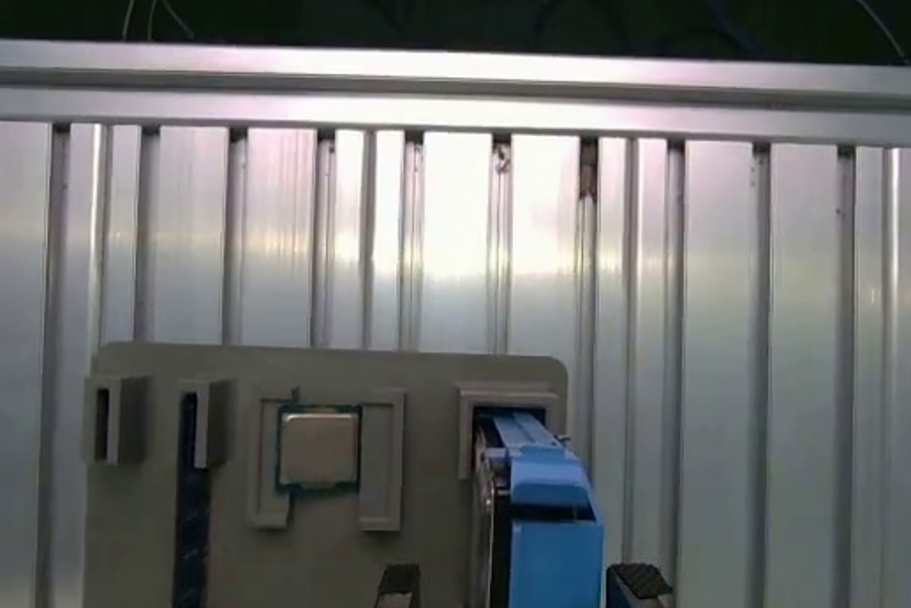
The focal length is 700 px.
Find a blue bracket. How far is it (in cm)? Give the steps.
Position in the image: (555, 520)
Edge pixels: (512, 529), (600, 522)
Span in pixels = sqrt((600 - 512)**2 + (529 - 522)**2) = 88 px
Actual span ~ 2.0 cm
Depth = focal length * actual span / span in pixels = 700 * 2.0 / 88 = 15.9 cm
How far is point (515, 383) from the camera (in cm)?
30.5
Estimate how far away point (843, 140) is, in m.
0.321
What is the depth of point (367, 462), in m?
0.297
